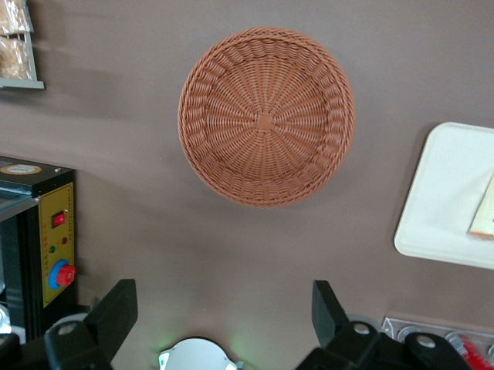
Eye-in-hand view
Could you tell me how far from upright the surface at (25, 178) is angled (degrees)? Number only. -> 0
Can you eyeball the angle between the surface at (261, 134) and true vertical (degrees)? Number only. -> 89
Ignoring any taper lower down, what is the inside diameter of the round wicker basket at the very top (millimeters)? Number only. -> 276
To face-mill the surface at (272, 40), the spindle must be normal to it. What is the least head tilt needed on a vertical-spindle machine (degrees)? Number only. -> 56
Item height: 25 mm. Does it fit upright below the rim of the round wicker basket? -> yep
